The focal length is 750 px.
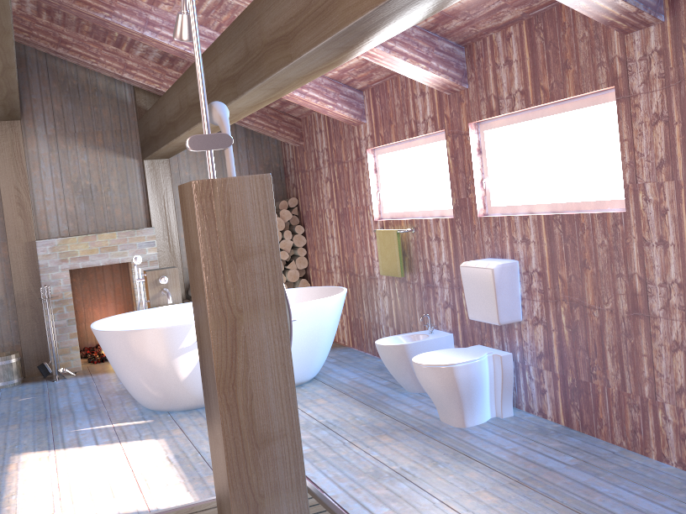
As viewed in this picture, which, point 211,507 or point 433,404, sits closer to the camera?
point 211,507

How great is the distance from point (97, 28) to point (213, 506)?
444cm

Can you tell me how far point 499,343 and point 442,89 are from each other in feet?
5.34

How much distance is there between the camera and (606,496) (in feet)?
10.5

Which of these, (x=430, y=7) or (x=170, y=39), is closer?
(x=430, y=7)

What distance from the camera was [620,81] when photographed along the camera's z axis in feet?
11.2

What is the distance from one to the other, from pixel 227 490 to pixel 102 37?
523 centimetres

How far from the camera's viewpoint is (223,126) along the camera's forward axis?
2.59m

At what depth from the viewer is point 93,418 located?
17.4 ft

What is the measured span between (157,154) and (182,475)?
12.5 ft

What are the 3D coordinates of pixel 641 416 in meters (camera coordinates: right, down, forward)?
(1.41, 0.75, 3.60)

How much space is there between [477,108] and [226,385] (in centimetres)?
279

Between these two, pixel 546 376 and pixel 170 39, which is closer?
pixel 546 376

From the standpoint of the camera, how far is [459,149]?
4.76 m

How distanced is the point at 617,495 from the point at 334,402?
224 centimetres

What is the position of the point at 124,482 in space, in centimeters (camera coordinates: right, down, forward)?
(-116, 120, 395)

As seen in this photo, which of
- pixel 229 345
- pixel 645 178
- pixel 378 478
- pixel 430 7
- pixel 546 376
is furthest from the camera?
pixel 546 376

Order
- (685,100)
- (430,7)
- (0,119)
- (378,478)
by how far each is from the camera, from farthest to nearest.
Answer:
(0,119) > (378,478) > (685,100) > (430,7)

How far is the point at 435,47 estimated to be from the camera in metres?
4.48

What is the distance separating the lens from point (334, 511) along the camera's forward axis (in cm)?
332

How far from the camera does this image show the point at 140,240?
733 cm

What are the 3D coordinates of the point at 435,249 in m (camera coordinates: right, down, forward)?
(0.64, -0.05, 5.22)

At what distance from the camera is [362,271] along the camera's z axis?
646cm
